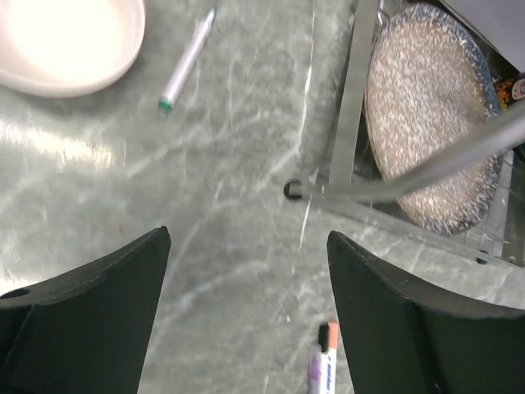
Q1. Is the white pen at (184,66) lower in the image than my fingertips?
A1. No.

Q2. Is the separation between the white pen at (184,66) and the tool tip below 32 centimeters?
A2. Yes.

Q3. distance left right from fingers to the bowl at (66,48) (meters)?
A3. 0.145 meters to the left.

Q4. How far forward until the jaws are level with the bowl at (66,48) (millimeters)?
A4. 160 millimeters.

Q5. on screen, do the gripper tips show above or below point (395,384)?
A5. Above.

